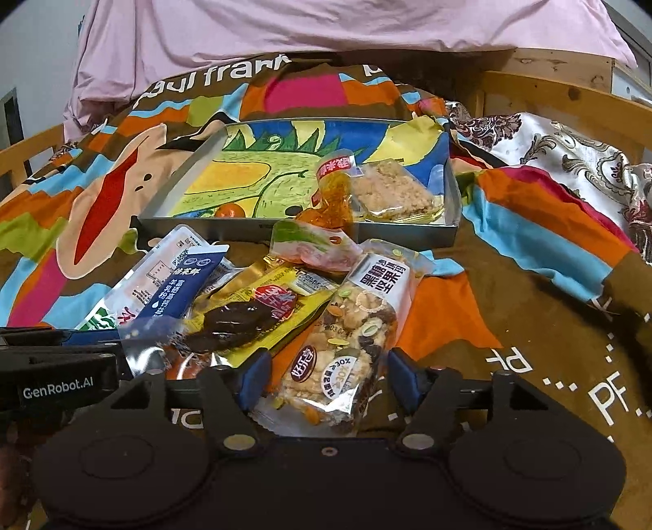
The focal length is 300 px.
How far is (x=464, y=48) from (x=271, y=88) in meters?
0.411

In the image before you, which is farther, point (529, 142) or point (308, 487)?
point (529, 142)

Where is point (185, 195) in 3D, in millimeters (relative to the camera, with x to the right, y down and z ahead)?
(-200, -118, 377)

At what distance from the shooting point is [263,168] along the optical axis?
395 millimetres

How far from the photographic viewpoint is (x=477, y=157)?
0.346m

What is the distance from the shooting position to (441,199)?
299 mm

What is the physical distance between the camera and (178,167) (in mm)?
402

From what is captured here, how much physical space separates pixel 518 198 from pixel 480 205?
0.160ft

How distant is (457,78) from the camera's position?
609 mm

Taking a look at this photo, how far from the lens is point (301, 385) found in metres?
0.127

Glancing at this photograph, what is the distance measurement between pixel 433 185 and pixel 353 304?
220mm

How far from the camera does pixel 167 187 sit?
0.351 metres

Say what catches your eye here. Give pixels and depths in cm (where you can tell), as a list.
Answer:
- dinosaur drawing (299, 182): 36.3 cm
- clear nut-bar pack (350, 338)
- small orange (230, 211): 29.4 cm
- rice-crisp pack (391, 192): 29.6 cm

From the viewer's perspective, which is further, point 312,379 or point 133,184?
point 133,184

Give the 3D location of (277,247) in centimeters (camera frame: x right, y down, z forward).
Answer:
(-3.7, -2.4, 21.6)

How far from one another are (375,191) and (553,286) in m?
0.193

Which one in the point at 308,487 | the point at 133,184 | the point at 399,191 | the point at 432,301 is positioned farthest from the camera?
the point at 133,184

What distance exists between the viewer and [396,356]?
115 millimetres
